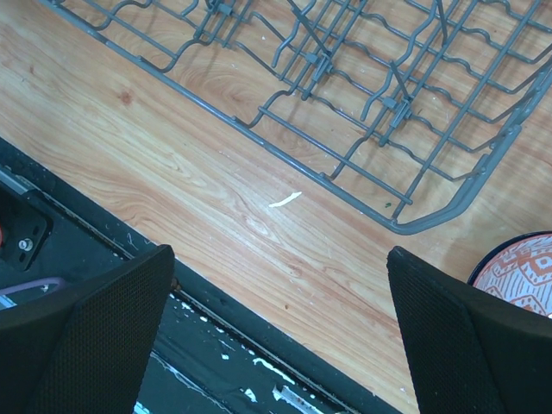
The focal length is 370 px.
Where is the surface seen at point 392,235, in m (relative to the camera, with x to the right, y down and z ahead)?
(0.106, 0.025, 0.332)

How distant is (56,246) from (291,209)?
27.1cm

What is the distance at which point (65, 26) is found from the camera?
16.78 inches

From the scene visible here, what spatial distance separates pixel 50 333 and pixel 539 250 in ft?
1.00

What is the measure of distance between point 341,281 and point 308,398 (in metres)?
0.12

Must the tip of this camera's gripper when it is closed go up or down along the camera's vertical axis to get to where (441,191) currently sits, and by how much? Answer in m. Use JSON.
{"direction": "up", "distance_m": 0.032}

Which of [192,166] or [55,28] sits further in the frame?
[55,28]

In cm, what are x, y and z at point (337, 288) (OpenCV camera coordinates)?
(5.8, 7.6, 34.4)

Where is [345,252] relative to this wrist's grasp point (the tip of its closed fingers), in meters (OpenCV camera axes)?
(0.063, 0.023, 0.193)

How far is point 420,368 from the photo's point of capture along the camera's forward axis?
0.356ft

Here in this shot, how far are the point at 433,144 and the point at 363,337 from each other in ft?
0.61

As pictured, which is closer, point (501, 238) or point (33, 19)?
point (501, 238)

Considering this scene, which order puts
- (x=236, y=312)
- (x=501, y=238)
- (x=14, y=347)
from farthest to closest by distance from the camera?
(x=236, y=312)
(x=501, y=238)
(x=14, y=347)

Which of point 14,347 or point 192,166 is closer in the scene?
point 14,347

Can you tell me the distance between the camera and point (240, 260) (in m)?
0.37

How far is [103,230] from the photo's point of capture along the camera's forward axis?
418mm

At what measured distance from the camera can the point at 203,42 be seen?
0.37m

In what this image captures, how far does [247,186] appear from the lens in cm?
36.8

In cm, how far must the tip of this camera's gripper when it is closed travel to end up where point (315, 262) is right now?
20.6

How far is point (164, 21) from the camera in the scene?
393 millimetres

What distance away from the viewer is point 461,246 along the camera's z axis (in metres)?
0.32

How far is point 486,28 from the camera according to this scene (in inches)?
12.18

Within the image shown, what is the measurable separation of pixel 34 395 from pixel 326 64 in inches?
12.70

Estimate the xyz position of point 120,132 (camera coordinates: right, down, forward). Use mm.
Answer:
(-167, -80, 406)

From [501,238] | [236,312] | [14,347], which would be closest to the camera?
[14,347]

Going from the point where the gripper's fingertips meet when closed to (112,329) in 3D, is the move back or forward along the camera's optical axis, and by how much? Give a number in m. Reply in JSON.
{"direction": "back", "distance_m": 0.047}

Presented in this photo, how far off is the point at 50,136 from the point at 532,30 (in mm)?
495
